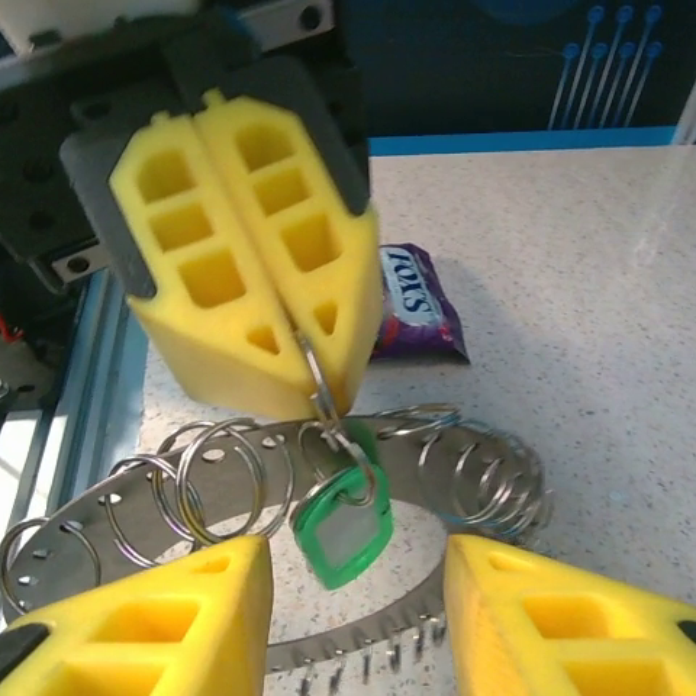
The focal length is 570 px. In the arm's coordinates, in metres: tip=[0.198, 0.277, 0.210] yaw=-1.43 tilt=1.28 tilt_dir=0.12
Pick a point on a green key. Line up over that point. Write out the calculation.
Green key: at (342, 525)
Spot straight below the gripper: below the image
Error right in the image: about -0.002 m
Error up in the image: about 0.014 m
Image right, in the arm's axes = (cos(yaw), sin(yaw)) = (cos(-1.43), sin(-1.43)) = (0.140, -0.990)
Image up, in the arm's axes = (-sin(yaw), cos(yaw)) = (0.990, 0.140)
Move = error right * image right + error up * image up = -0.002 * (0.140, -0.990) + 0.014 * (0.990, 0.140) = (0.014, 0.004) m
Target = tip + move = (0.198, 0.277) + (0.014, 0.004) = (0.212, 0.281) m
Distance to move = sqrt(0.014^2 + 0.004^2) = 0.015 m
Lined up to begin with (within 0.02 m)? 0.015 < 0.02, so yes
